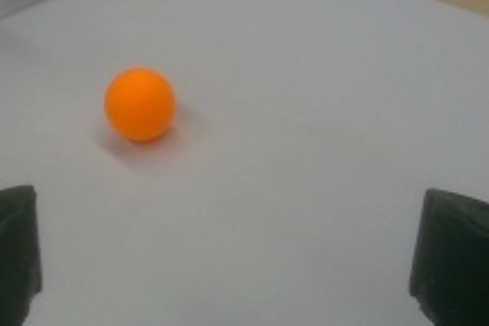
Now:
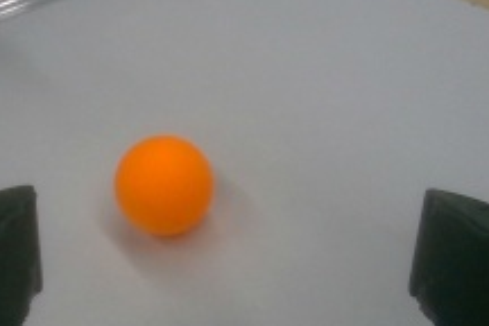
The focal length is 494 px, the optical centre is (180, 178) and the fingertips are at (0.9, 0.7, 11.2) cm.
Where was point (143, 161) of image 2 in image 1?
[125, 84]
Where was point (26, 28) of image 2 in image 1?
[24, 21]
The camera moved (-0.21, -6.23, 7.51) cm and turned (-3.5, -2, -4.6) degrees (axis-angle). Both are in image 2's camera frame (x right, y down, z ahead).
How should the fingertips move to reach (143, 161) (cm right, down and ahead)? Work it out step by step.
Same point in image 1: (125, 84)
Lens distortion: small
Without the rotation = (125, 84) rotated by (3.5, 2, 4.6) degrees = (151, 49)
Shift in y = 49 - 161 = -112 px
Pixels from centre = 49 - 178 = -129 px
Depth = (focal length × move down - pixels from centre × move ahead) / shift = (494 × (-6.23) - (-129) × 7.51) / (-112) = (-3077.62 - (-968.79)) / (-112) = -2108.83 / (-112) = 18.8 cm
Right of the camera = (x - centre x) × depth / focal length = (143 - 180) × 18.8 / 494 = -1.4 cm
Down from the camera = (y - centre y) × depth / focal length = (161 - 178) × 18.8 / 494 = -0.6 cm
From the fingertips = (right, down, depth) - fingertips = (-1.4, -0.6, 18.8) - (0.9, 0.7, 11.2) = (-2.3, -1.3, 7.6) cm
Would the fingertips close on that exact spot? no
